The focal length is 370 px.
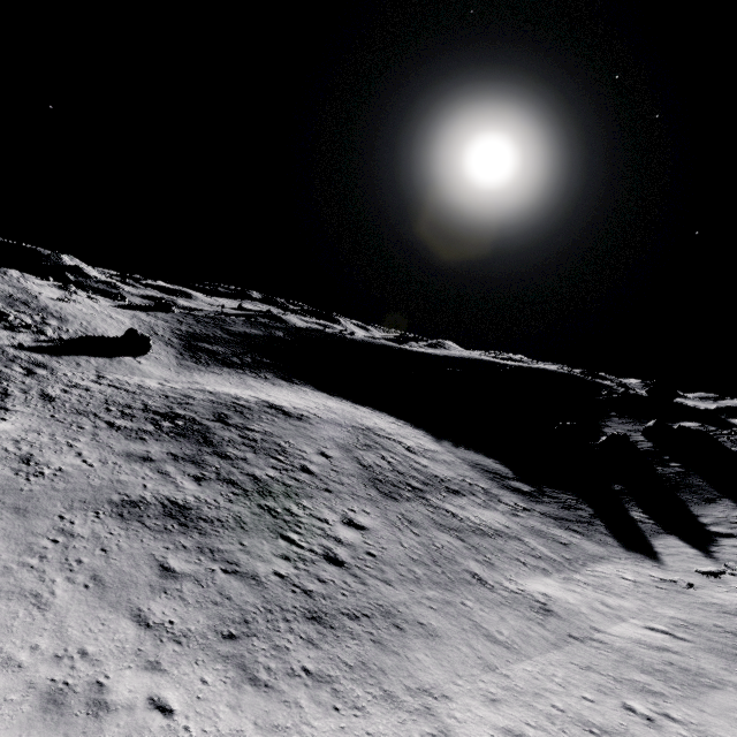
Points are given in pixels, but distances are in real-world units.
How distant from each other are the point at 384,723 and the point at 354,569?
6179mm

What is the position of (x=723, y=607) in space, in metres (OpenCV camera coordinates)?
(15.59, 10.49, 16.17)

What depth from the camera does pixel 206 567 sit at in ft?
43.8

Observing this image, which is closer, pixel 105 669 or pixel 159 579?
pixel 105 669

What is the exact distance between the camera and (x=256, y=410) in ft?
104

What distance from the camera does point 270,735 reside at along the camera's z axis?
8.36 metres

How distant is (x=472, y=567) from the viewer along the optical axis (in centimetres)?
1755

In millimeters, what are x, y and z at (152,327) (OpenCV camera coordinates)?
(-30597, -5793, 52219)

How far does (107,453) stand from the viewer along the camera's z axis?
19.5 metres

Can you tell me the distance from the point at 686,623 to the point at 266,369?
1842 inches

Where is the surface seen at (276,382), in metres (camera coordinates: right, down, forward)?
(-11.59, 1.82, 46.66)

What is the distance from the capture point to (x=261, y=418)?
98.3ft

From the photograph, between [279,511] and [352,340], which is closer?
[279,511]

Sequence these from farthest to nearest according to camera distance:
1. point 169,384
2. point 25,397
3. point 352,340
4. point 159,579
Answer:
point 352,340 > point 169,384 > point 25,397 > point 159,579

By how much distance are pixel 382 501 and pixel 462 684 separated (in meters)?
10.9

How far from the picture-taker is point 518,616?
1467 centimetres

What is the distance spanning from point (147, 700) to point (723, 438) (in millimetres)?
46474

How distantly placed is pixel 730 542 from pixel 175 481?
1223 inches

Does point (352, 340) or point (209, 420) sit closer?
point (209, 420)

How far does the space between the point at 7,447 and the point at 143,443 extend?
18.6 feet

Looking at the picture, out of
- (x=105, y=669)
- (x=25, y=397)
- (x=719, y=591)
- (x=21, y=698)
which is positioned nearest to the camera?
(x=21, y=698)

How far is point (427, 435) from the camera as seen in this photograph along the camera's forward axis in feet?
125

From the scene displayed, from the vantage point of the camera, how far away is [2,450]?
680 inches
